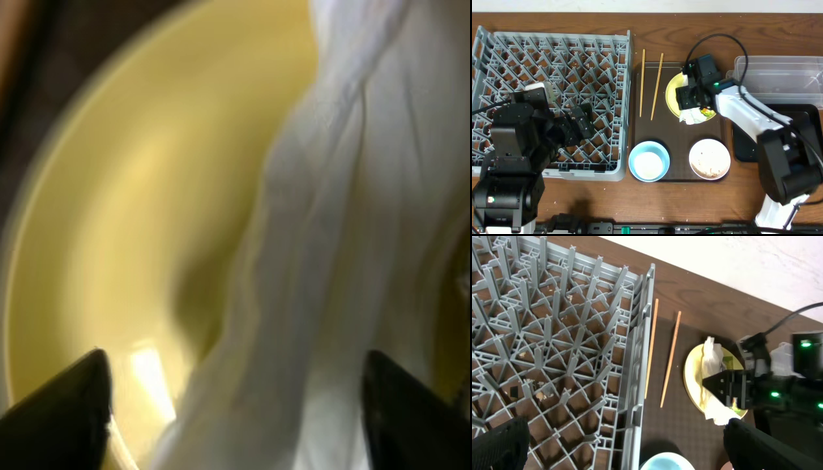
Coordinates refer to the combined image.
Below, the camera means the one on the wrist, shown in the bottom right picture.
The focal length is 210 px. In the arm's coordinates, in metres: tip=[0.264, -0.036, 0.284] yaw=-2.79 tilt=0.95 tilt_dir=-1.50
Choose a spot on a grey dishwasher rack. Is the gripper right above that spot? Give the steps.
Grey dishwasher rack: pixel (548, 333)
Spot straight below the gripper: (562, 445)
Error right in the image ≈ -0.051 m
Error up in the image ≈ 0.175 m
Image right, in the arm's axes = (cos(yaw), sin(yaw)) = (cos(-2.79), sin(-2.79)) = (-0.939, -0.344)
Image up, in the arm's axes = (-sin(yaw), cos(yaw)) = (0.344, -0.939)
Move = error right * image right + error up * image up = -0.051 * (-0.939, -0.344) + 0.175 * (0.344, -0.939) = (0.108, -0.147) m
Goal = tip + move = (0.264, -0.036) + (0.108, -0.147) = (0.372, -0.183) m
Length of the move = sqrt(0.108^2 + (-0.147)^2) = 0.182 m
Lined up (within 0.02 m)? 0.182 >= 0.02, so no
